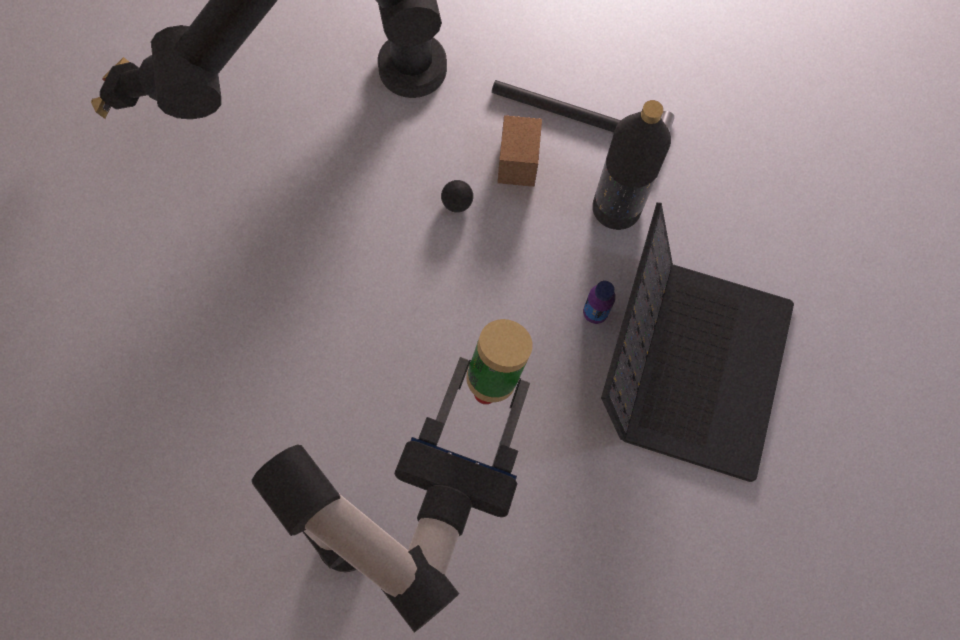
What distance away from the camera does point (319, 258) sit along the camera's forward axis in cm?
151.3

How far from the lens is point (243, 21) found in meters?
1.302

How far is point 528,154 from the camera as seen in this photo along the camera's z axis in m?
1.498

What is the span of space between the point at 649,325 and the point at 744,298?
0.197 meters

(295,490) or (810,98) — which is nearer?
(295,490)

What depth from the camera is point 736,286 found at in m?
1.499

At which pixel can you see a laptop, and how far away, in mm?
(696,363), 1451 mm

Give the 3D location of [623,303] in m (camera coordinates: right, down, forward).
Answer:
(0.245, -0.028, 1.497)

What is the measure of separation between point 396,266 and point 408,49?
0.381 meters

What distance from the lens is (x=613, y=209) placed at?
1.480m

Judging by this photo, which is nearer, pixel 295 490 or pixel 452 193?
pixel 295 490

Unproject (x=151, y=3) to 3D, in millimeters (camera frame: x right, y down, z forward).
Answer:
(-633, -610, 1686)

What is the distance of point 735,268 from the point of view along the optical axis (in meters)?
1.524

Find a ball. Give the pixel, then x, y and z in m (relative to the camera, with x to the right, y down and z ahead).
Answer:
(457, 196), at (-0.039, -0.212, 1.500)

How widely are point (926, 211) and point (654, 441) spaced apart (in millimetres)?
671

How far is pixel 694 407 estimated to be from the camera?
4.676 ft

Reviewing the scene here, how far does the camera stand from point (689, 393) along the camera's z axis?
4.699 ft

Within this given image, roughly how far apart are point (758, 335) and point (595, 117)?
48.7 cm
